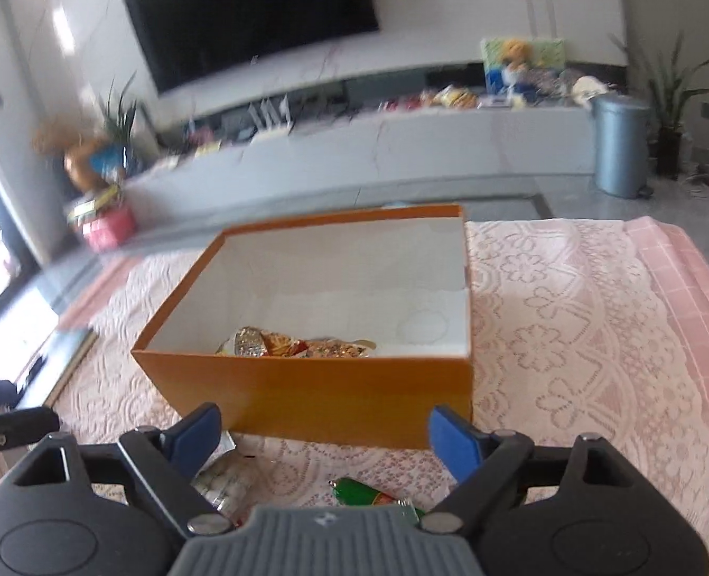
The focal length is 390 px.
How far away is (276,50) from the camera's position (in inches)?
61.20

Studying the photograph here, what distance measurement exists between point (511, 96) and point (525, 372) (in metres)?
1.549

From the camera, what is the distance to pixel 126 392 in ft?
1.382

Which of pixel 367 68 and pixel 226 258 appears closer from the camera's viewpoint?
pixel 226 258

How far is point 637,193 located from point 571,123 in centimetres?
39.4

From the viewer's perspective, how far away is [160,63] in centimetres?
160.4

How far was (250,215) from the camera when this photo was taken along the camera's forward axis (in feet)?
5.889

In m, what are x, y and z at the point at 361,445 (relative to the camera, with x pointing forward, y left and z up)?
(0.314, -0.007, -0.131)

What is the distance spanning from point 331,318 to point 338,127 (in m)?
1.374

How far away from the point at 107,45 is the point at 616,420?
2527 millimetres

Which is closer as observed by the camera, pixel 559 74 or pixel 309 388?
pixel 309 388

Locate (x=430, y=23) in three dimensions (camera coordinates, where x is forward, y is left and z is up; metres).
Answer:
(1.452, -0.355, 1.180)

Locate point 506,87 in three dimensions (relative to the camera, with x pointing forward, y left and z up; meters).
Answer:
(1.511, -0.688, 0.900)

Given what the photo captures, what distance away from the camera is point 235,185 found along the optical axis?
6.065ft

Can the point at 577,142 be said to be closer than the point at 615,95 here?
No

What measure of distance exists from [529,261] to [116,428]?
1.776ft

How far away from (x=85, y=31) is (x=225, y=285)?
2277 mm

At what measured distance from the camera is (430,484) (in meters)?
0.274

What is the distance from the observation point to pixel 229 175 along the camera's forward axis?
5.966ft

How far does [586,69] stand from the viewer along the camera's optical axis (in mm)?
1427

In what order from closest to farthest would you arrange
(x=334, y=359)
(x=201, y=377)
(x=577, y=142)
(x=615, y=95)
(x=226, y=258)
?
(x=334, y=359) < (x=201, y=377) < (x=226, y=258) < (x=615, y=95) < (x=577, y=142)

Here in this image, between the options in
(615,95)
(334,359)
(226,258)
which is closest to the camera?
(334,359)

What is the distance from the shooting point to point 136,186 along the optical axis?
1892 millimetres
